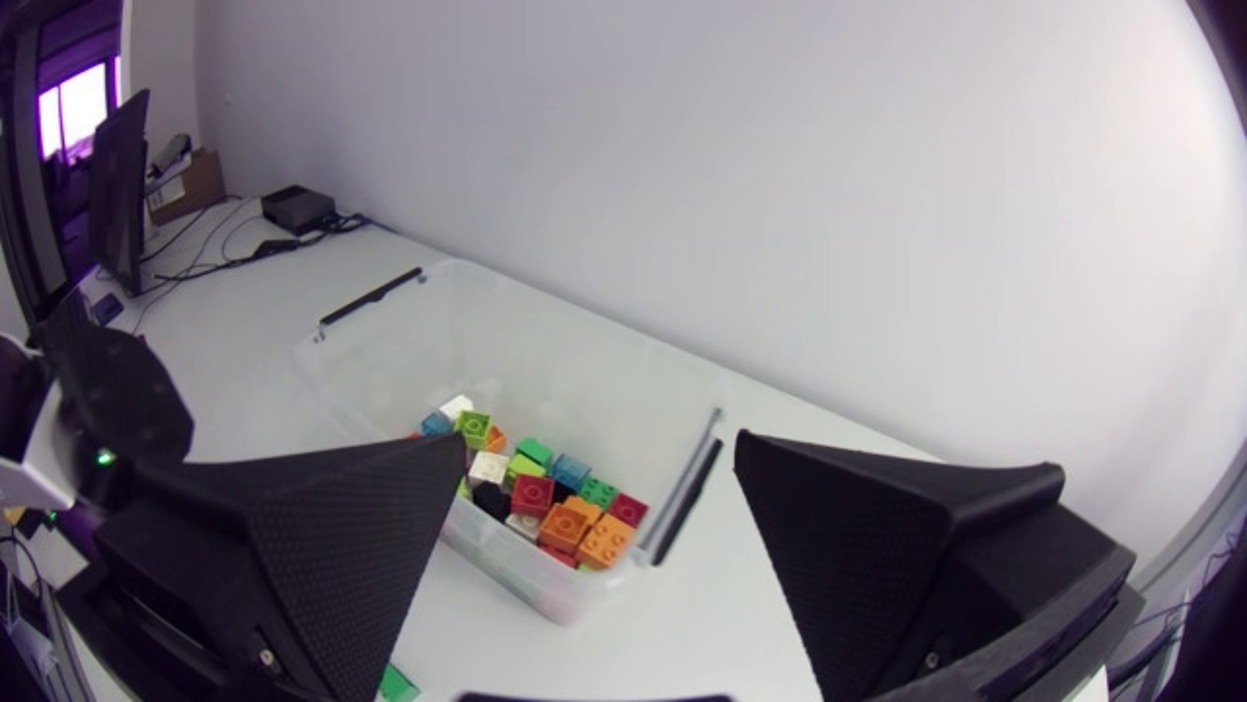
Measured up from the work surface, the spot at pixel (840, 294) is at 153 mm.
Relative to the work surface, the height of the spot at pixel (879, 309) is 155 mm.
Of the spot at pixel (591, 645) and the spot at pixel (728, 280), the spot at pixel (591, 645) is lower.
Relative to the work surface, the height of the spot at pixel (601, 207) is 159 mm.
